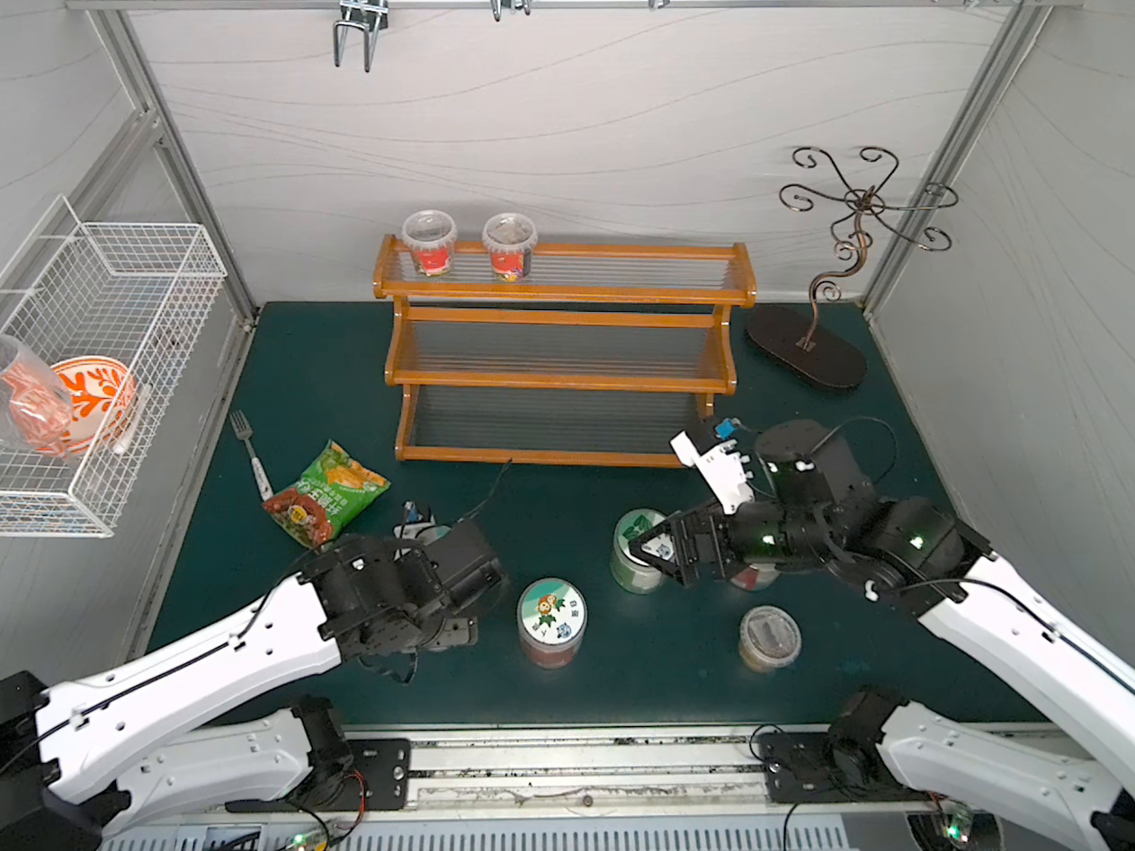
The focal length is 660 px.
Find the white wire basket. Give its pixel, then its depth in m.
(44, 412), 0.564 m
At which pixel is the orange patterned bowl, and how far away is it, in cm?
(102, 392), 69.0 cm
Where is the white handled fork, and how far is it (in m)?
(243, 428), 1.064 m
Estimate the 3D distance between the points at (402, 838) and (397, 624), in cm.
37.9
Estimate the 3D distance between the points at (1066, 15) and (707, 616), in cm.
89.5
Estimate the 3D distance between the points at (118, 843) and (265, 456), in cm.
49.0
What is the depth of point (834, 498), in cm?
52.5
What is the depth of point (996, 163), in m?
0.958
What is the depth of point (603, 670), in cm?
83.9
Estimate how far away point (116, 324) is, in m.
0.776
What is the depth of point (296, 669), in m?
0.468
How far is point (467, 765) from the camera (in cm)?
76.4
